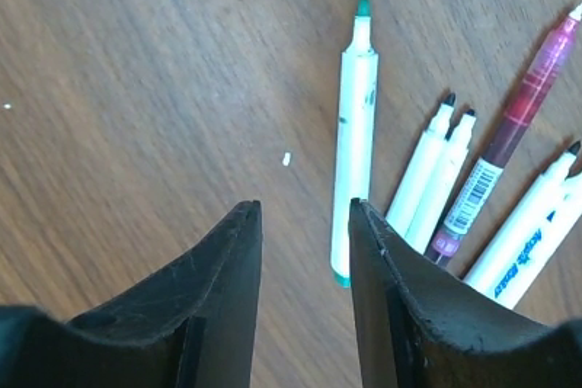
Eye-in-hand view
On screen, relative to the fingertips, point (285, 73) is higher.
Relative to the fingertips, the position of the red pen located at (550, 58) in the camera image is higher.
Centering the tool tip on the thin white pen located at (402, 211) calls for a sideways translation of 3.7 centimetres right.
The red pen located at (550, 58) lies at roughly 19.5 centimetres from the camera.
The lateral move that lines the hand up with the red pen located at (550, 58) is 8.4 centimetres right.
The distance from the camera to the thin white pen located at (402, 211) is 21.7 centimetres.
